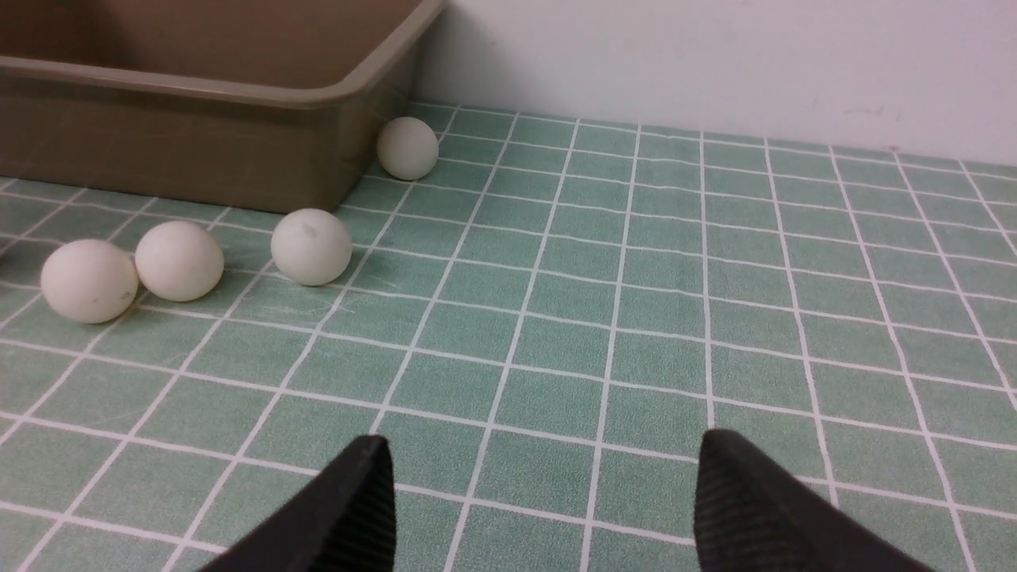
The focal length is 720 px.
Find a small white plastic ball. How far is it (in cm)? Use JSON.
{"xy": [312, 241], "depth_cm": 35.5}
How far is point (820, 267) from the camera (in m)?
0.411
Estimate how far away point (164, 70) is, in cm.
59.5
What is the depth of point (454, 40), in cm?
54.4
